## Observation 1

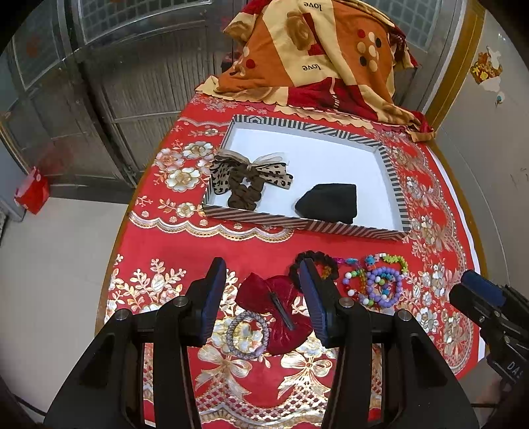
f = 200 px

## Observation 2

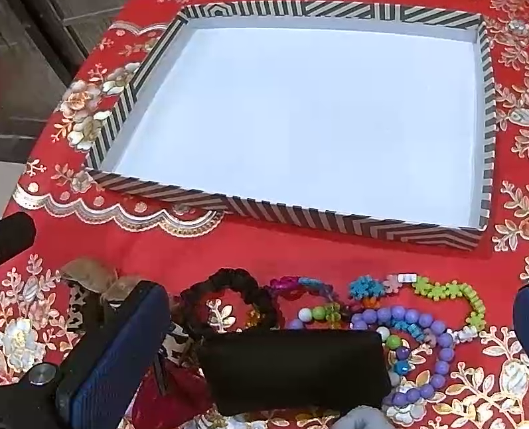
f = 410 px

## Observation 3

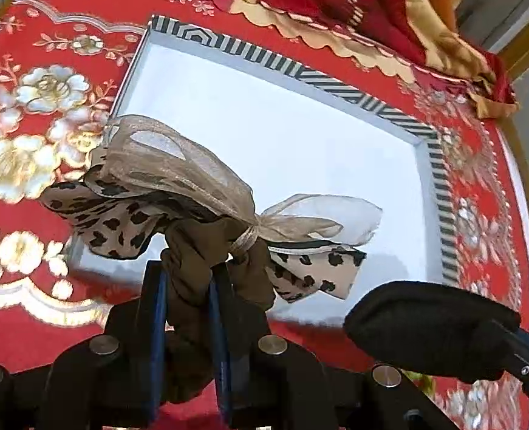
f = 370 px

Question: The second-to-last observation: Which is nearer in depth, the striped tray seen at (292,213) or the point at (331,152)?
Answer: the striped tray seen at (292,213)

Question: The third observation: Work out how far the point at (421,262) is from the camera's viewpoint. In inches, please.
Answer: 14.3 inches

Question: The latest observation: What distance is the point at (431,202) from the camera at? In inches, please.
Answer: 15.1 inches

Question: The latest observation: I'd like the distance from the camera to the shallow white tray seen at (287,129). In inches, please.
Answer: 13.5 inches

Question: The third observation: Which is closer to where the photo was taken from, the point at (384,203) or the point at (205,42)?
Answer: the point at (205,42)

